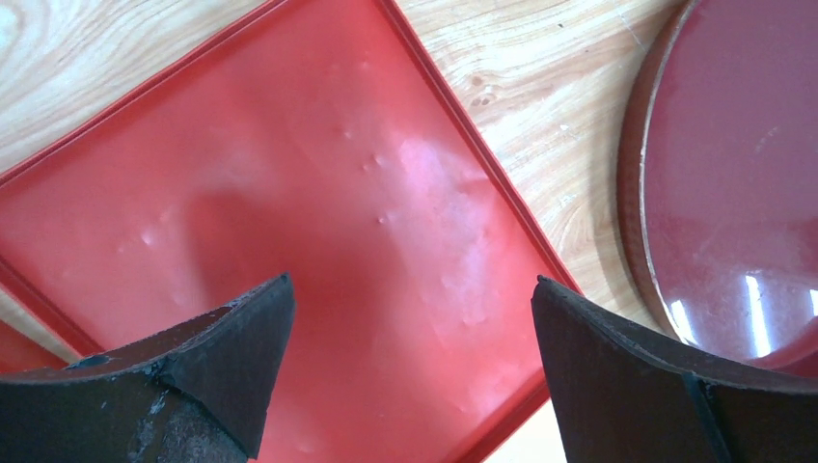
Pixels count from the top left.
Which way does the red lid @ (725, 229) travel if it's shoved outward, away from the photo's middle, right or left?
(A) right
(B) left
(A)
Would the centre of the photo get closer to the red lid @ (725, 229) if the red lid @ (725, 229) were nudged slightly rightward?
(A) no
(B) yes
(A)
